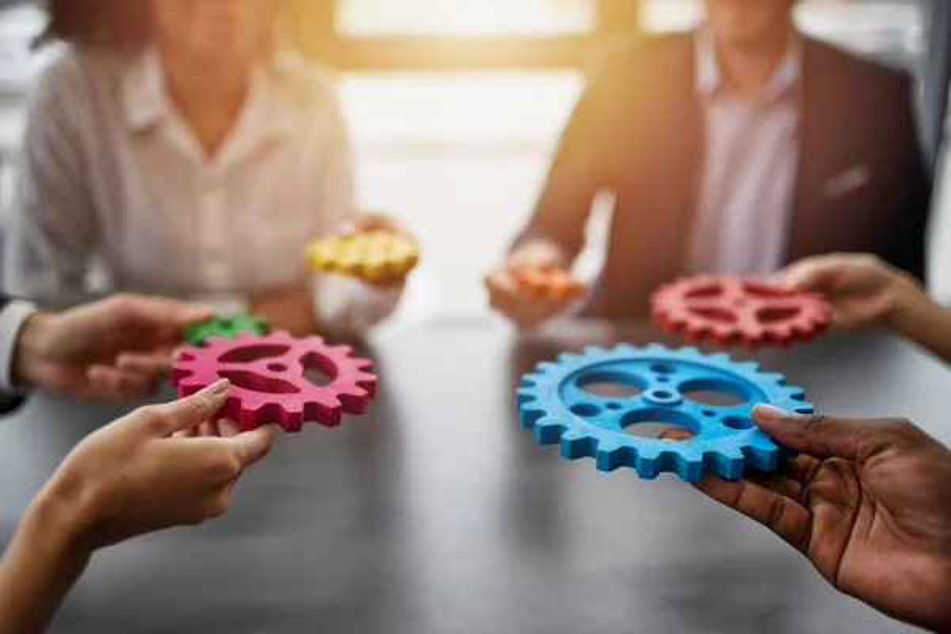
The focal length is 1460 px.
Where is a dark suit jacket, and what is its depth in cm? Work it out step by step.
Position in the image: (666, 167)
Endpoints: (549, 179), (920, 154)
Apparent size = sqrt((920 - 549)**2 + (179 - 154)**2) = 372 px
Physical size ~ 45.0 cm
Depth = focal length * physical size / apparent size = 1460 * 45.0 / 372 = 176.6 cm
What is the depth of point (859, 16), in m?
2.27
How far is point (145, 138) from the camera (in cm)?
167.2
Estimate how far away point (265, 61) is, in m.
1.76
